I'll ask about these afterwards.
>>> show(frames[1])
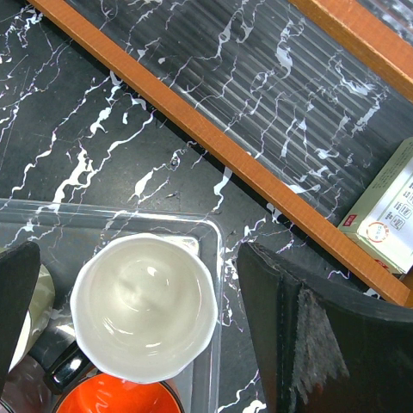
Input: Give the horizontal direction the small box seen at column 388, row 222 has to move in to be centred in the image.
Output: left
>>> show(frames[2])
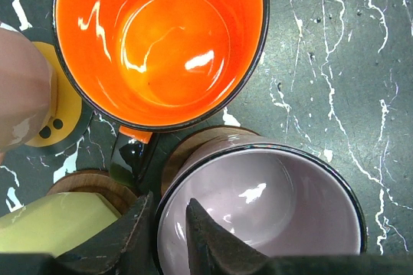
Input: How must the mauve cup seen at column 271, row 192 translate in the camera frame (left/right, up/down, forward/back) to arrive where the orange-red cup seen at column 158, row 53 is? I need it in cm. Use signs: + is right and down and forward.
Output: (-7.2, -9.1, 0.5)
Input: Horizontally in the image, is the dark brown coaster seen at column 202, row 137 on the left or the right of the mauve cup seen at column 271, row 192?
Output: left
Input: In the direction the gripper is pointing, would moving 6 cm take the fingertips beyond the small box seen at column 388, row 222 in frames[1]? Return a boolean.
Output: false
